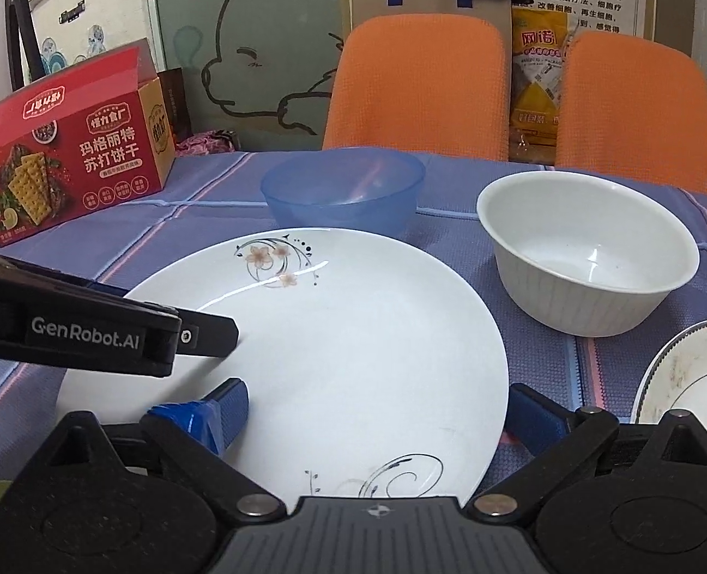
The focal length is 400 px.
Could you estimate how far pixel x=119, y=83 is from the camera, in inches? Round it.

12 in

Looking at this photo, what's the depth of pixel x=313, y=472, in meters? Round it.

0.13 m

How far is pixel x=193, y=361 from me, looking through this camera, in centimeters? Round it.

18 cm

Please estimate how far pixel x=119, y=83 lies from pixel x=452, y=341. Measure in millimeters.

380 mm

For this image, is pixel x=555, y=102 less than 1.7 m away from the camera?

yep

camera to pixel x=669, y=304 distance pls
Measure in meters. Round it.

0.18 m

